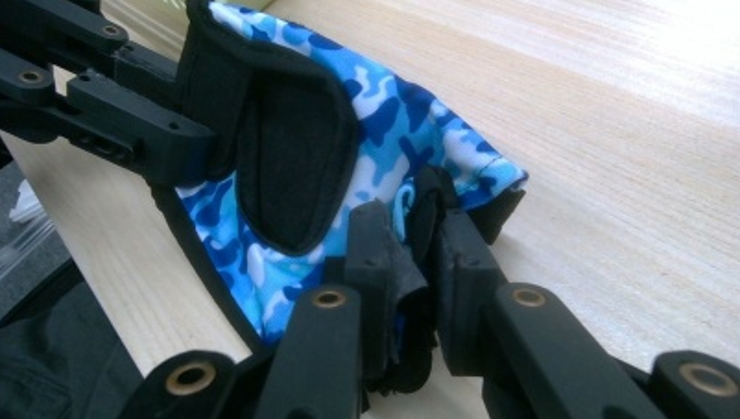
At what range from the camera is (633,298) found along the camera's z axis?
0.115 metres

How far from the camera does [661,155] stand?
0.132 meters

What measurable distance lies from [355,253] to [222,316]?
94mm

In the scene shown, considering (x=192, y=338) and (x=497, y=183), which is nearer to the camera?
(x=497, y=183)

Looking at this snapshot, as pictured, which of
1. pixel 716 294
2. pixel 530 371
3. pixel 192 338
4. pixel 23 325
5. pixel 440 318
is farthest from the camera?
pixel 23 325

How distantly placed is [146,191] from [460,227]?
164 millimetres

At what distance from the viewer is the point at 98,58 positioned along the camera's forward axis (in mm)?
136

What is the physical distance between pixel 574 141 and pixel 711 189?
4.1 cm

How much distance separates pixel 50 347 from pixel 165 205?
21.0 centimetres

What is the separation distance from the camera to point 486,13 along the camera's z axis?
18.3 centimetres

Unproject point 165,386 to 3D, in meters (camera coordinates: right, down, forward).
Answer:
(-0.028, 0.024, 0.053)

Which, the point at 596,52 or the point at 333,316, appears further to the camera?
the point at 596,52

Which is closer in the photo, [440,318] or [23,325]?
[440,318]

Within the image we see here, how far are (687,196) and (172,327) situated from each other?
0.181m

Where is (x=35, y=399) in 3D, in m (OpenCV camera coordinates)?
(-0.204, 0.116, 0.242)

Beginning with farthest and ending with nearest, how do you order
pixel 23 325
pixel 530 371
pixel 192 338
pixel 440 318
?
pixel 23 325, pixel 192 338, pixel 440 318, pixel 530 371

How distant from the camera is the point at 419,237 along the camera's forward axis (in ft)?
0.286

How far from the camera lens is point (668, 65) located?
14.7cm

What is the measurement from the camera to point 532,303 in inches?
2.64

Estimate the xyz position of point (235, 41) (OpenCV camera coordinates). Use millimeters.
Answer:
(-31, -39, 92)

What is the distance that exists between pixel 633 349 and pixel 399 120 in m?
0.090

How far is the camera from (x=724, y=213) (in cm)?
11.9

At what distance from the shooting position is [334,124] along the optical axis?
0.088 m
